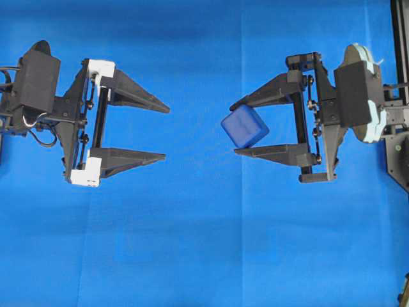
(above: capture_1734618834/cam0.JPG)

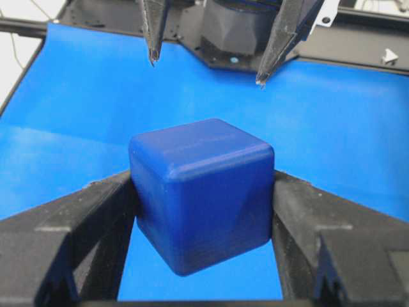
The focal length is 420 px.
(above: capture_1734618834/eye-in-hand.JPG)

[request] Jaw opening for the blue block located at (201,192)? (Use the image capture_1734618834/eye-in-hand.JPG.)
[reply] Approximately 0.045 m.
